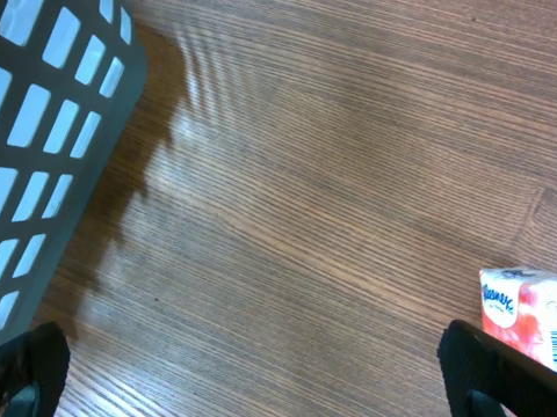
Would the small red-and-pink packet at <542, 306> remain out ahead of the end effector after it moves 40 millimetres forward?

yes

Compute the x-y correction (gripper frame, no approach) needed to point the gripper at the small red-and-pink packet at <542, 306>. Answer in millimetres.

right by 125 millimetres, down by 37 millimetres

